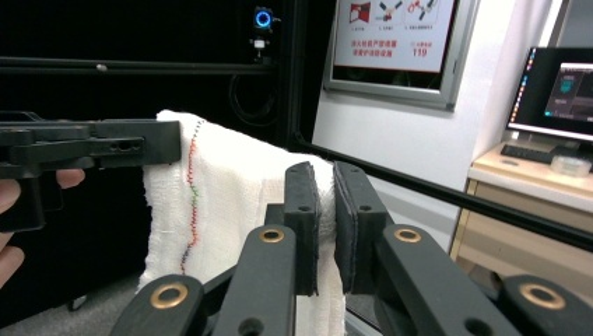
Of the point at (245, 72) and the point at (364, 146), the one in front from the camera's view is the point at (245, 72).
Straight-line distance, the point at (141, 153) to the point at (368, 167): 1.015 m.
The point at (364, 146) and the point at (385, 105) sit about 0.215 m from each other.
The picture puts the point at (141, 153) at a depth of 0.162 m.
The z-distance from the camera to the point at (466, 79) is 1.091 m.
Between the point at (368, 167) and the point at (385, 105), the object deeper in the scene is the point at (385, 105).
